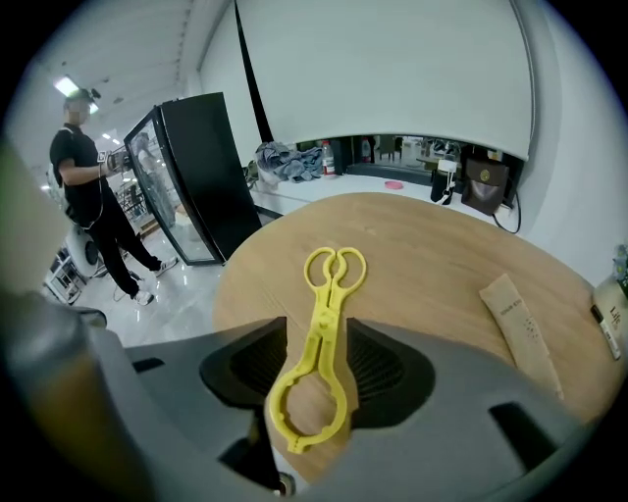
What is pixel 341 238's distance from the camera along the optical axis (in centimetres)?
25.3

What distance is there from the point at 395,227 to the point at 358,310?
0.18m

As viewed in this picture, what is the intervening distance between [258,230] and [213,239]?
75.5cm

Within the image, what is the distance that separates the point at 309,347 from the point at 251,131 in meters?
1.74

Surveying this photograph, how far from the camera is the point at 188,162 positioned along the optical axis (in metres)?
0.59

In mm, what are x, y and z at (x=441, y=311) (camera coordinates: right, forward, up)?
(136, 125, -70)

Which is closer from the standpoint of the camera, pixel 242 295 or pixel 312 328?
pixel 312 328

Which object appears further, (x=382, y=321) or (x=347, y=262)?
(x=347, y=262)

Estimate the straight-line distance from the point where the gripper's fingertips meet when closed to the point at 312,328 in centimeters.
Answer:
4.3

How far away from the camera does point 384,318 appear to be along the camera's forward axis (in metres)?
0.14

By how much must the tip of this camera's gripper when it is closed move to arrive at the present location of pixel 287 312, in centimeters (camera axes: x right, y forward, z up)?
(-2.4, 5.2, -2.1)

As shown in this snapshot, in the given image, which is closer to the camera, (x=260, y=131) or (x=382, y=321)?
(x=382, y=321)

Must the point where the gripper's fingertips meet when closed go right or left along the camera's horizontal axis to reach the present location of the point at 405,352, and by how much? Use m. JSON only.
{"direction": "right", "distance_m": 0.045}

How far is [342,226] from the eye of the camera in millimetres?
283

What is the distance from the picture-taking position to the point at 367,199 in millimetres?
374

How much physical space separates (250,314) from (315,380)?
0.340ft

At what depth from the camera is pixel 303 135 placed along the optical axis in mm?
925

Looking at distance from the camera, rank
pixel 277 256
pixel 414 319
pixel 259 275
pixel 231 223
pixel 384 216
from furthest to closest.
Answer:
pixel 231 223 → pixel 384 216 → pixel 277 256 → pixel 259 275 → pixel 414 319

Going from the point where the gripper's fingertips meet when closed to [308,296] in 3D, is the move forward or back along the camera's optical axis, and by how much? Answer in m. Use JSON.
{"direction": "forward", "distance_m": 0.066}

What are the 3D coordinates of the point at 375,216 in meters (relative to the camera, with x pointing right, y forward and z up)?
(0.127, 0.299, 0.065)

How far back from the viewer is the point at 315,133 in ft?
2.73

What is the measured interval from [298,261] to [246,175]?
142.9 centimetres

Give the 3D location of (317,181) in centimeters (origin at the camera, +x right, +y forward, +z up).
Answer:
(1.2, 85.2, 39.0)

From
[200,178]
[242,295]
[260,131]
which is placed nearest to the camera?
[242,295]

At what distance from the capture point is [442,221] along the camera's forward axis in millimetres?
253

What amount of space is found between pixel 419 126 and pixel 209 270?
145.6 cm

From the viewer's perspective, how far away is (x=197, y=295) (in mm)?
777
